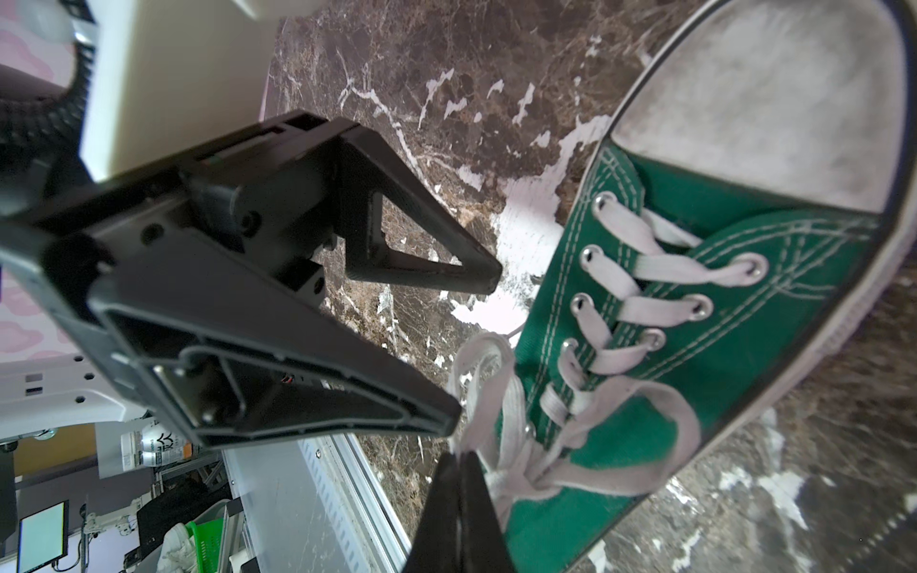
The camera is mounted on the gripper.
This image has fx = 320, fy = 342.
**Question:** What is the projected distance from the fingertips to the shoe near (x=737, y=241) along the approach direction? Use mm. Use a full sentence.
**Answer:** Looking down the gripper's axis, the fingertips are behind the shoe near (x=737, y=241) by 26 mm.

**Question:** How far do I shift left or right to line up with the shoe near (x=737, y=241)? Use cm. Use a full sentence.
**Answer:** The arm's lateral step to align the jaws with the shoe near (x=737, y=241) is 8.2 cm right.

